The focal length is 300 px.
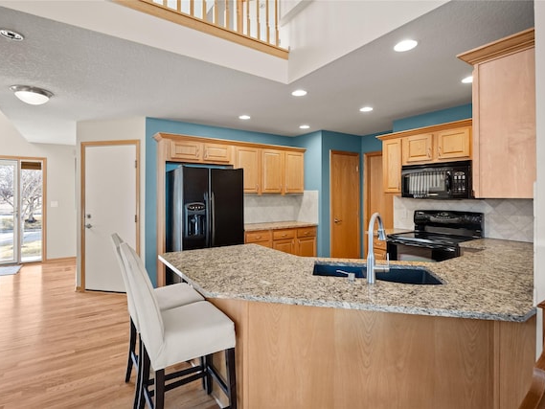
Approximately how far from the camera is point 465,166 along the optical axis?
323 cm

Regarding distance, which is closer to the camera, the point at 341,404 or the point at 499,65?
the point at 341,404

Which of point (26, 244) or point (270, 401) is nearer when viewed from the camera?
point (270, 401)

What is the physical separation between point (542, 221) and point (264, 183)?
3.82 m

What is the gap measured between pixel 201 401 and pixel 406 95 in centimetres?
343

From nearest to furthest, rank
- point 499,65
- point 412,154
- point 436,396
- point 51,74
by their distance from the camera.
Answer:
point 436,396 → point 499,65 → point 51,74 → point 412,154

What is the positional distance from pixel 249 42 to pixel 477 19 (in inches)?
67.1

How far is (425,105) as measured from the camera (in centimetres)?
367

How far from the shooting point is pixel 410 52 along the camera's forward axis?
2.30 meters

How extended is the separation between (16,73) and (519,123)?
12.6ft

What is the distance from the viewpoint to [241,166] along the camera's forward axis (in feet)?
14.7

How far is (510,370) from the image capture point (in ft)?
4.16

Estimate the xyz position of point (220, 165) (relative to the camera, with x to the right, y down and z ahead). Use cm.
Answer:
(-77, -58, 434)

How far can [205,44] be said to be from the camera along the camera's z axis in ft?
8.00

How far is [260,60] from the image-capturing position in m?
2.75

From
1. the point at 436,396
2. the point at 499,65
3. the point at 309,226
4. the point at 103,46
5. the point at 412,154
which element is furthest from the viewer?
the point at 309,226

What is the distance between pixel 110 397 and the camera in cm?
199

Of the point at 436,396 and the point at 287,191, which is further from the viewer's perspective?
the point at 287,191

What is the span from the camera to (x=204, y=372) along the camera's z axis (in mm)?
1866

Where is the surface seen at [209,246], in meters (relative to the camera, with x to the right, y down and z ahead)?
(-0.79, 0.53, 3.68)

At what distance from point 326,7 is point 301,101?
1060mm

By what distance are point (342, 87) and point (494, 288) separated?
2.28 metres

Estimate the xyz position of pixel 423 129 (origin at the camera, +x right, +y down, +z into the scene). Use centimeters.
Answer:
(180, -89, 358)
